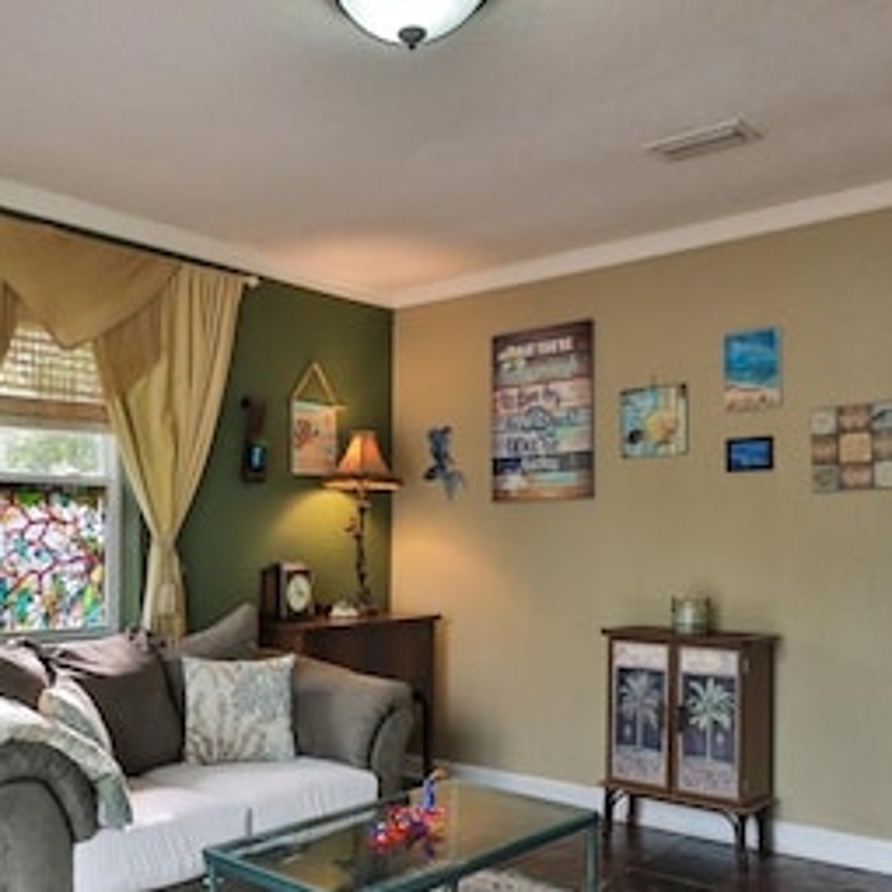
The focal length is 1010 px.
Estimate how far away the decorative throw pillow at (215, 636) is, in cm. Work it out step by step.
Edge pixels: (169, 655), (257, 606)
Real size ≈ 38.4 cm
Size in pixels = √((257 − 169)² + (655 − 606)²) = 101 px
Depth = focal length × real size ÷ size in pixels = 1010 × 38.4 ÷ 101 = 384.0 cm
